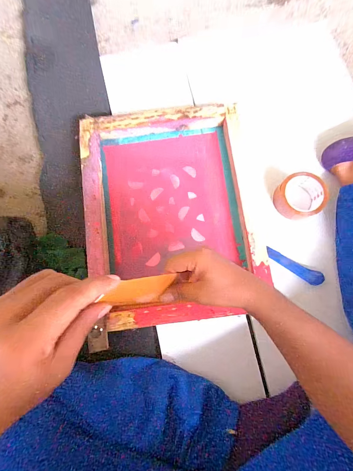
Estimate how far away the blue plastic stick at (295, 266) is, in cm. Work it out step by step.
Endpoints: (267, 253), (324, 281)
Physical size ~ 14.2 cm
Size in pixels = sqrt((324 - 267)**2 + (281 - 253)**2) = 64 px
Focal length ~ 240 px
Distance from the camera = focal length * physical size / size in pixels = 240 * 14.2 / 64 = 53.2 cm
